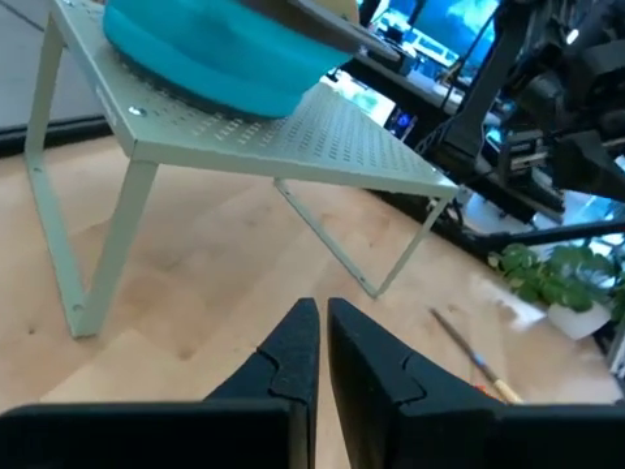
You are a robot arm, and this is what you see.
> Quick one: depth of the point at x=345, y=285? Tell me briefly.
47.4 centimeters from the camera.
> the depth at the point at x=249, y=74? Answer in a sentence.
The point at x=249, y=74 sits about 23.8 centimeters away.
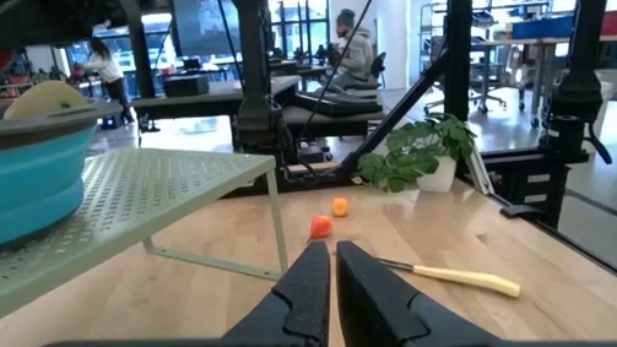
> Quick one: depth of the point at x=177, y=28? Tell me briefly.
107.2 centimeters from the camera.
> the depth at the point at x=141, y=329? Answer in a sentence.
The point at x=141, y=329 sits about 39.2 centimeters away.
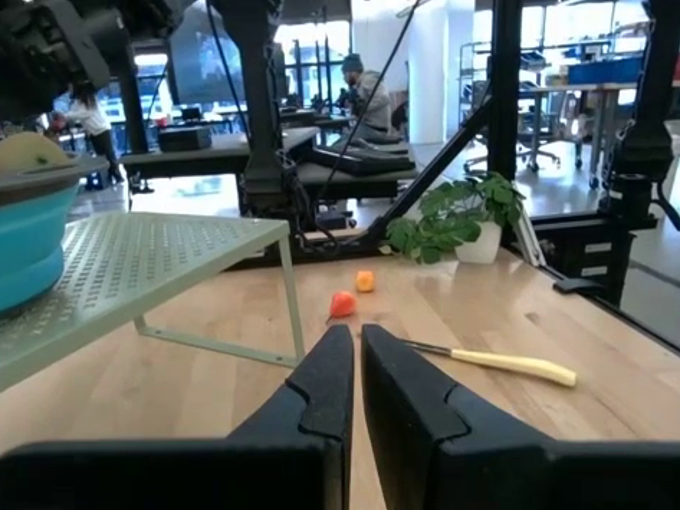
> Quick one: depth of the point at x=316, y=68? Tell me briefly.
430.5 centimeters from the camera.
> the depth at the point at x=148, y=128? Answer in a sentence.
The point at x=148, y=128 sits about 126.4 centimeters away.
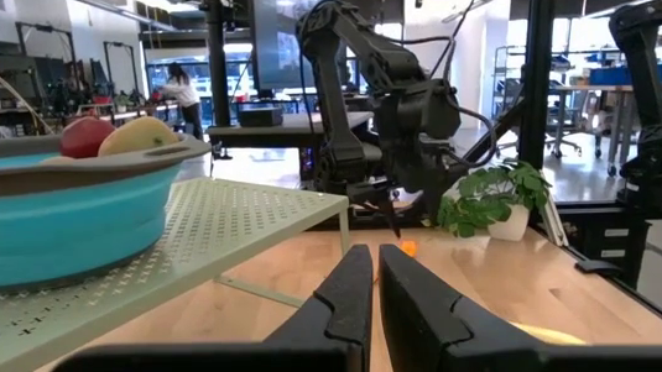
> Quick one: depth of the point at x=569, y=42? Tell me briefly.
475.2 centimeters from the camera.
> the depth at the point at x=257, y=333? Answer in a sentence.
The point at x=257, y=333 sits about 45.2 centimeters away.
